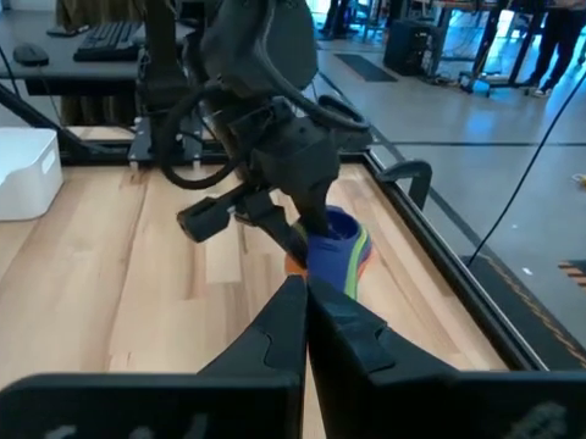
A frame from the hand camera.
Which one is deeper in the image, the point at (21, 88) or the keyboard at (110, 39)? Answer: The keyboard at (110, 39).
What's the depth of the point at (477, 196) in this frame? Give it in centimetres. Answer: 248.4 cm.
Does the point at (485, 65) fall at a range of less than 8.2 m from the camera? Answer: Yep.
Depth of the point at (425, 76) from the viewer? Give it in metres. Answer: 4.767 m.
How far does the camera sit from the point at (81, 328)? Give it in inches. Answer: 15.2 in.
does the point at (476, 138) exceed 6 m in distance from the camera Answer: Nope.
